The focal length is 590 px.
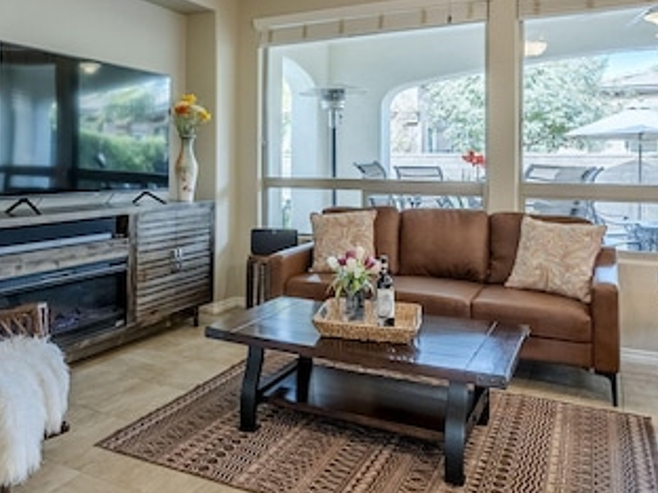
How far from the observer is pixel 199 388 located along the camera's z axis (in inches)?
136

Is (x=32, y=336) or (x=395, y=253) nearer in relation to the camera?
(x=32, y=336)

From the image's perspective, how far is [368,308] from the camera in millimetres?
3003

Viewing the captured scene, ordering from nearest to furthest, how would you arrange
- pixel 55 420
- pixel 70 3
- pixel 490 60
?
1. pixel 55 420
2. pixel 70 3
3. pixel 490 60

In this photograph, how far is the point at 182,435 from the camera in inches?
113

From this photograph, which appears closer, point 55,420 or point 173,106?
point 55,420

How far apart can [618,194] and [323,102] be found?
92.2 inches

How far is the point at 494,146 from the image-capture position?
4.58 metres

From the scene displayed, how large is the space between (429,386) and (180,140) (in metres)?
2.80

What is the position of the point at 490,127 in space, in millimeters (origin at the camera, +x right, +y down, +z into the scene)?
(1174, -915, 4571)

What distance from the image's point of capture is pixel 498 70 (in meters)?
4.50

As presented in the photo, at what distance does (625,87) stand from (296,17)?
2527mm

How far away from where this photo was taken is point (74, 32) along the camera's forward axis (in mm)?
3864

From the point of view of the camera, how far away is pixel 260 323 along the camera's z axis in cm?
303

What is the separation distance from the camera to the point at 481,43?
4617 millimetres

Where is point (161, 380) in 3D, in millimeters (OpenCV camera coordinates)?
(-1018, 783, 3555)

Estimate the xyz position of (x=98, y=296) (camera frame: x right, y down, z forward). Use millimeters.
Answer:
(-1529, 319, 3791)

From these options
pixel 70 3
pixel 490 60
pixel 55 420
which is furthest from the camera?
pixel 490 60

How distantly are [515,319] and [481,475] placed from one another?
1177 mm

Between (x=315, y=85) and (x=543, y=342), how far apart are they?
9.59 ft

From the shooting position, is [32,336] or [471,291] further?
[471,291]

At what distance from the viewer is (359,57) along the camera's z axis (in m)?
5.08

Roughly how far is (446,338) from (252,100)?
312 centimetres
